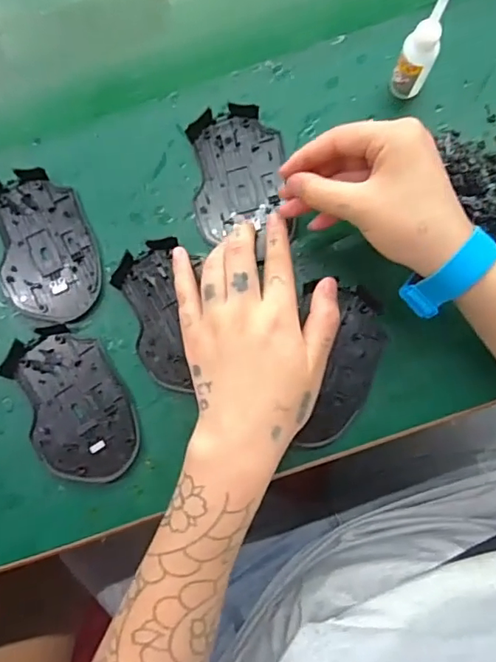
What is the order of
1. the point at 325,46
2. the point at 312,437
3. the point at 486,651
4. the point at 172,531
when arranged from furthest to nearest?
the point at 325,46, the point at 312,437, the point at 172,531, the point at 486,651

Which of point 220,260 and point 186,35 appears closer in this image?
point 220,260

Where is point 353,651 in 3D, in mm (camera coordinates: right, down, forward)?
(60, 183, 297)

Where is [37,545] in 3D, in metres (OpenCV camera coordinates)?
(-0.147, 0.149, 0.365)

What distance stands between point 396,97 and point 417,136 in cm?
12.1

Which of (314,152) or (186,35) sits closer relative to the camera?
(314,152)

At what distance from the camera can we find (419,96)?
1.296 ft

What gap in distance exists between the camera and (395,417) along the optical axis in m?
0.393

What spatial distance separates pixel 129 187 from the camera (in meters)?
0.397

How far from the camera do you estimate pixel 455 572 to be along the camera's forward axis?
0.379 meters

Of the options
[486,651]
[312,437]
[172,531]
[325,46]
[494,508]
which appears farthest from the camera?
[494,508]

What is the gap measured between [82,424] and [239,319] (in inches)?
5.68

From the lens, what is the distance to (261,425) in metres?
0.314

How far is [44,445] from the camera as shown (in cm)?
37.7

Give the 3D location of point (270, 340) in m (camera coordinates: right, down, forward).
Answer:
(0.014, 0.006, 0.319)

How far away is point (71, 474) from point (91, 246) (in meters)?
0.167

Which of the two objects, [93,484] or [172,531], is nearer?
[172,531]

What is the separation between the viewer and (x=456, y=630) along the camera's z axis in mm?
292

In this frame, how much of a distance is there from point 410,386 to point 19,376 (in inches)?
11.34

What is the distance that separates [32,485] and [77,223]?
0.194 m

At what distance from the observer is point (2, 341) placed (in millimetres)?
389

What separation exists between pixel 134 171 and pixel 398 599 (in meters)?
0.370

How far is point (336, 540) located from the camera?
0.453 metres
